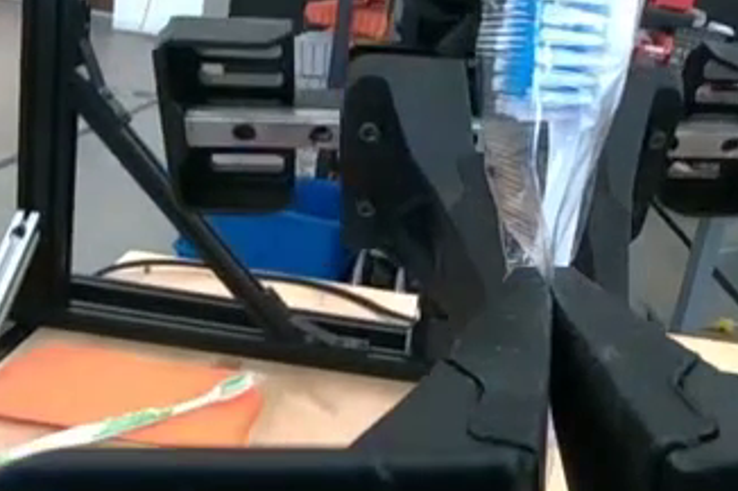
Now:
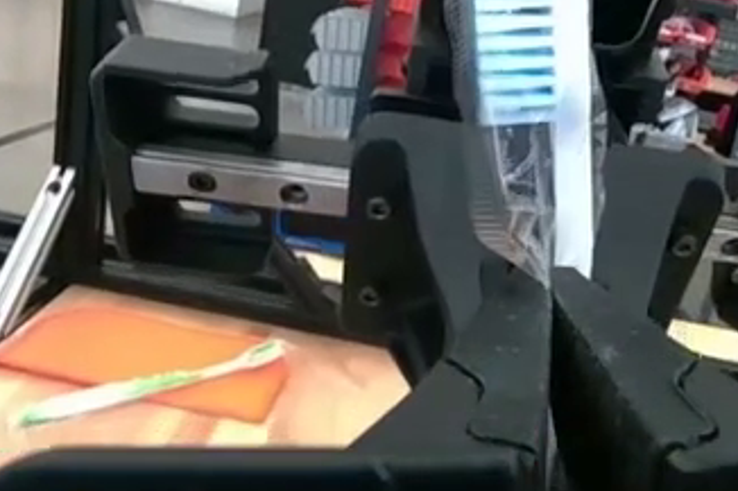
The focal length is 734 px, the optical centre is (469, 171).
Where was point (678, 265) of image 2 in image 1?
moved
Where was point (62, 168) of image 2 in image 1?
[26, 212]
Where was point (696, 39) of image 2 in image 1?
[654, 50]
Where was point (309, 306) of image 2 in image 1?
[278, 335]
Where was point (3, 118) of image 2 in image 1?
out of view
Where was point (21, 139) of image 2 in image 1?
out of view
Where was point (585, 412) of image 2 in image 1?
on the gripper
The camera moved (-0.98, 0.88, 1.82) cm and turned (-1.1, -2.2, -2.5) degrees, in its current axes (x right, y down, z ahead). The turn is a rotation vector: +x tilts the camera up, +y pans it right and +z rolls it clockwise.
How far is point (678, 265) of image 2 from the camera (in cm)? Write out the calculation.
Same point in image 1: it moved, so can't triangulate
Depth by eye ≈ 15.4 cm
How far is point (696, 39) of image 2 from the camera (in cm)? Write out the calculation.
Same point in image 1: (654, 50)
Lens distortion: small
Without the rotation = (654, 50) rotated by (1.1, 2.2, 2.5) degrees = (690, 43)
Shift in x = 690 - 696 = -6 px, too small to triangulate
Depth by eye ≈ 219.0 cm
